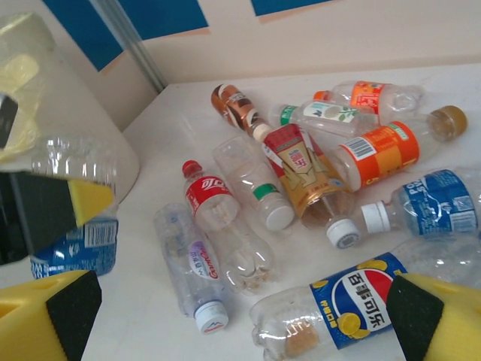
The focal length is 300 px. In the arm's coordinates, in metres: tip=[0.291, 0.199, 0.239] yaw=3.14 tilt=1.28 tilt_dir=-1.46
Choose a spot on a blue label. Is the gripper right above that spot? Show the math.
Blue label: pixel (75, 252)
Going straight down, the gripper lands: below the picture
Gap right in the picture: about -0.164 m
Gap up in the picture: about 0.081 m
Picture right, in the arm's axes = (cos(yaw), sin(yaw)) = (cos(3.14), sin(3.14)) = (-1.000, 0.002)
Picture up, in the arm's axes = (-sin(yaw), cos(yaw)) = (-0.002, -1.000)
Move = gap right * picture right + gap up * picture up = -0.164 * (-1.000, 0.002) + 0.081 * (-0.002, -1.000) = (0.164, -0.081) m
New position = tip + move = (0.291, 0.199) + (0.164, -0.081) = (0.455, 0.118) m
Length of the move = sqrt(0.164^2 + (-0.081)^2) = 0.183 m
Lined up (within 0.02 m)? 0.183 >= 0.02, so no
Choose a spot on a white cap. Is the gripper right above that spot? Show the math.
White cap: pixel (211, 317)
Going straight down, the gripper lands: below the picture
Gap right in the picture: about -0.106 m
Gap up in the picture: about 0.069 m
Picture right, in the arm's axes = (cos(yaw), sin(yaw)) = (cos(3.14), sin(3.14)) = (-1.000, 0.002)
Picture up, in the arm's axes = (-sin(yaw), cos(yaw)) = (-0.002, -1.000)
Move = gap right * picture right + gap up * picture up = -0.106 * (-1.000, 0.002) + 0.069 * (-0.002, -1.000) = (0.106, -0.069) m
New position = tip + move = (0.291, 0.199) + (0.106, -0.069) = (0.397, 0.130) m
Length of the move = sqrt(0.106^2 + (-0.069)^2) = 0.126 m
Lined up (within 0.02 m)? 0.126 >= 0.02, so no
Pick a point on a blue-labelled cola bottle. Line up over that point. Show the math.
Blue-labelled cola bottle: pixel (353, 301)
Going straight down, the gripper lands: below the picture
Gap right in the picture: about 0.031 m
Gap up in the picture: about 0.056 m
Picture right, in the arm's axes = (cos(yaw), sin(yaw)) = (cos(3.14), sin(3.14)) = (-1.000, 0.002)
Picture up, in the arm's axes = (-sin(yaw), cos(yaw)) = (-0.002, -1.000)
Move = gap right * picture right + gap up * picture up = 0.031 * (-1.000, 0.002) + 0.056 * (-0.002, -1.000) = (-0.031, -0.056) m
New position = tip + move = (0.291, 0.199) + (-0.031, -0.056) = (0.260, 0.143) m
Length of the move = sqrt((-0.031)^2 + (-0.056)^2) = 0.064 m
Lined up to begin with (within 0.02 m)? 0.064 >= 0.02, so no
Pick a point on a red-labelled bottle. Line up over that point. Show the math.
Red-labelled bottle: pixel (207, 195)
Going straight down, the gripper lands: below the picture
Gap right in the picture: about -0.110 m
Gap up in the picture: about 0.213 m
Picture right, in the arm's axes = (cos(yaw), sin(yaw)) = (cos(3.14), sin(3.14)) = (-1.000, 0.002)
Picture up, in the arm's axes = (-sin(yaw), cos(yaw)) = (-0.002, -1.000)
Move = gap right * picture right + gap up * picture up = -0.110 * (-1.000, 0.002) + 0.213 * (-0.002, -1.000) = (0.110, -0.213) m
New position = tip + move = (0.291, 0.199) + (0.110, -0.213) = (0.401, -0.014) m
Length of the move = sqrt(0.110^2 + (-0.213)^2) = 0.240 m
Lined up to begin with (within 0.02 m)? 0.240 >= 0.02, so no
